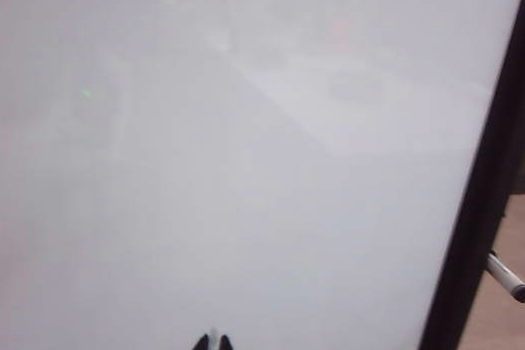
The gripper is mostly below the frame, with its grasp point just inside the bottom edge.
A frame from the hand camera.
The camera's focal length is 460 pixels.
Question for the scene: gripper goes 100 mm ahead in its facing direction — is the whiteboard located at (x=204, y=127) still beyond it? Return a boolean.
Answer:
true
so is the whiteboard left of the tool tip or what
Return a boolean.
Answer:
true
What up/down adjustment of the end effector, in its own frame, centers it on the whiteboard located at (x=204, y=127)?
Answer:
down: 65 mm
